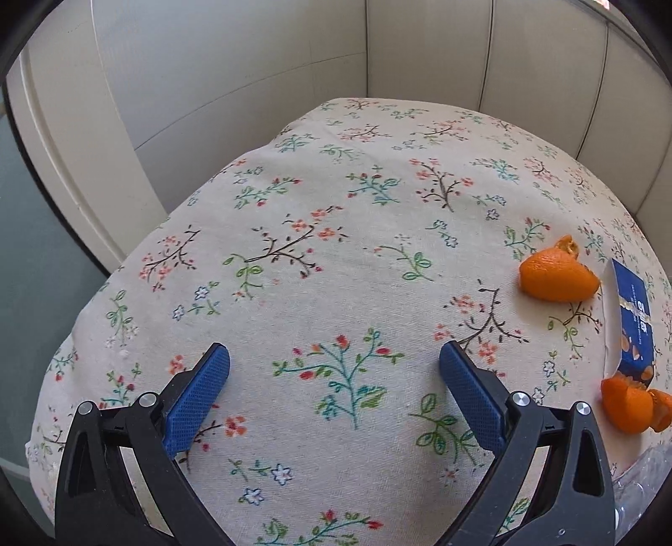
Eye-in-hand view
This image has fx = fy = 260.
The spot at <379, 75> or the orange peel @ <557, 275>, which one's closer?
The orange peel @ <557, 275> is in front.
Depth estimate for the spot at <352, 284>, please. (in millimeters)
About 136 mm.
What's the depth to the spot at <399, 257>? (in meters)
It's 0.14 m away.
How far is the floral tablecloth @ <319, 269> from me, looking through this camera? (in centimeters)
Estimated at 14 cm.
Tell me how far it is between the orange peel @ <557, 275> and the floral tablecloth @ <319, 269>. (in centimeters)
roughly 14 cm
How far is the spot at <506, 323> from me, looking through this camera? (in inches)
I'd say 5 in.
